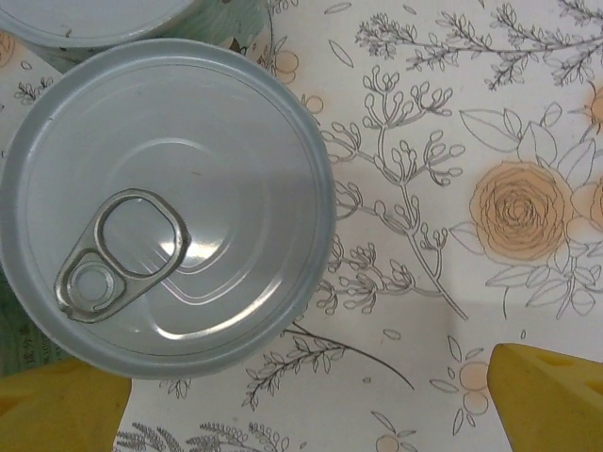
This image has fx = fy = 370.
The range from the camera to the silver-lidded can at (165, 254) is 79 millimeters.
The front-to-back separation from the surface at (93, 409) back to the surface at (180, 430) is 58 millimeters.
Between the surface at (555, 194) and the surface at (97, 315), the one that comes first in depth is the surface at (97, 315).
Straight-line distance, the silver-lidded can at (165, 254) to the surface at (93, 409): 37 millimeters.
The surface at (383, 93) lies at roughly 143 millimeters from the camera.
